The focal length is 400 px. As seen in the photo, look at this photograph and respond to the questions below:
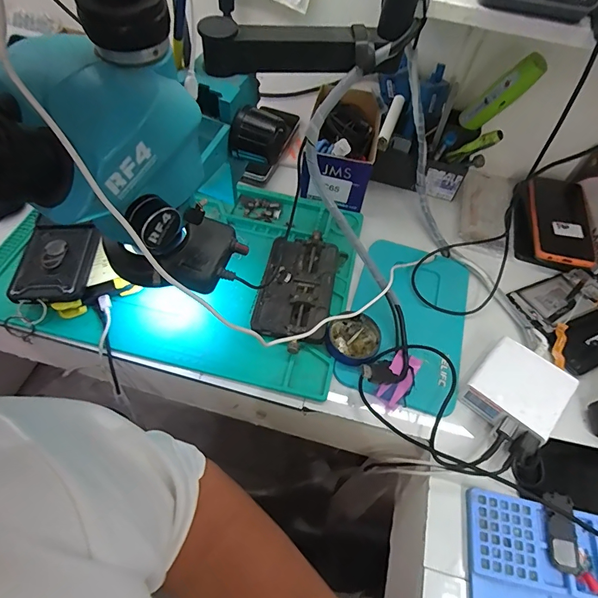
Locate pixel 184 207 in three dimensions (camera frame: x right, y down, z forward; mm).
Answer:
(-94, -74, 326)

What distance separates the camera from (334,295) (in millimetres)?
502

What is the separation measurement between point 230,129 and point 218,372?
25.2 cm

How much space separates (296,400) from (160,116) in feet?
0.98

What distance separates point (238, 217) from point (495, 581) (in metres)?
0.50

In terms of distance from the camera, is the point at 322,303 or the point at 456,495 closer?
the point at 456,495

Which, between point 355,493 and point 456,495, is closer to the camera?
point 456,495

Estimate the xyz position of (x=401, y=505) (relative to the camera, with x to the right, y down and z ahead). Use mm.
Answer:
(118, 238, 460)

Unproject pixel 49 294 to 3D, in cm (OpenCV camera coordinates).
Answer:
(-27.5, -0.4, 43.9)

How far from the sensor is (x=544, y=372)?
0.43m

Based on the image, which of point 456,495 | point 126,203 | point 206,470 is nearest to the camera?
point 126,203

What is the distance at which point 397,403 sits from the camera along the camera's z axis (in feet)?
1.41

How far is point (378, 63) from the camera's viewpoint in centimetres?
37.8

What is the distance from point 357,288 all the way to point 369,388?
0.468 ft

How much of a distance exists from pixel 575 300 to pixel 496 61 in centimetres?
34.6

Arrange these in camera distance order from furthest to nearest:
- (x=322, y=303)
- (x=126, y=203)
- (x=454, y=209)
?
1. (x=454, y=209)
2. (x=322, y=303)
3. (x=126, y=203)

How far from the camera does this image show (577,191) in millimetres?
639

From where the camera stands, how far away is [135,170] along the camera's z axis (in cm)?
23.9

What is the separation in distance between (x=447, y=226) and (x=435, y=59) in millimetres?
230

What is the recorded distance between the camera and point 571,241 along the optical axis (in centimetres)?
55.0

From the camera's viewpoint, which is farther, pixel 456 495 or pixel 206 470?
pixel 456 495

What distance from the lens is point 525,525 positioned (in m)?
0.37

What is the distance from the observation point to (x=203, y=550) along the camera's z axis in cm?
29.5
